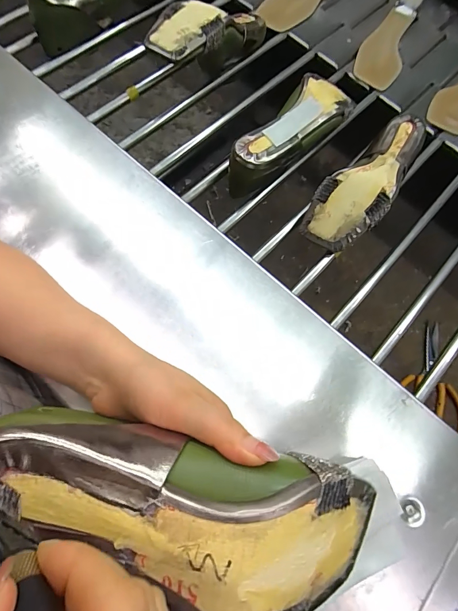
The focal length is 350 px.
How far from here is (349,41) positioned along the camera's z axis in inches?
23.65

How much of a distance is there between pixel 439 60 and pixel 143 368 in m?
0.740

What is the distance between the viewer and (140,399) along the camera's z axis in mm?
213

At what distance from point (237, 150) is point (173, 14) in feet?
0.733

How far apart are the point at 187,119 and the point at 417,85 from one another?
0.457 meters

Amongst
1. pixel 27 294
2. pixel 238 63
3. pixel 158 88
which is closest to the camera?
pixel 27 294

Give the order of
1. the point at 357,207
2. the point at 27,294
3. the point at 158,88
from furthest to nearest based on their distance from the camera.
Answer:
the point at 158,88, the point at 357,207, the point at 27,294

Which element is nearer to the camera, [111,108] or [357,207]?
[357,207]

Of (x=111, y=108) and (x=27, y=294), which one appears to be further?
(x=111, y=108)

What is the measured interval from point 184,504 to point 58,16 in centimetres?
66.1

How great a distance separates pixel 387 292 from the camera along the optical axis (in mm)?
683

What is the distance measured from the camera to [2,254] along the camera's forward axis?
284 mm

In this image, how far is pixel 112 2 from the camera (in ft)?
1.779

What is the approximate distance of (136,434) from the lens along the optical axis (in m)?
0.195

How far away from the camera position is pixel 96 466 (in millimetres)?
166

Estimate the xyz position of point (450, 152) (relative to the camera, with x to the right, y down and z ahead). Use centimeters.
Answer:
(34.6, -23.9, 54.7)

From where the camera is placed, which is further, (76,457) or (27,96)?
(27,96)

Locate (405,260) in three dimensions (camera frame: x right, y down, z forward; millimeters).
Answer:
(344, -86, 680)

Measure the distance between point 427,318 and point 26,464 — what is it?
673 mm

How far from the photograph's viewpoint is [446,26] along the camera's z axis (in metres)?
0.632

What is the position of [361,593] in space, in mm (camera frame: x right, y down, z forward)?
(114, 250, 303)

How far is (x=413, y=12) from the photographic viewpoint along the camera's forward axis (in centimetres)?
61.2
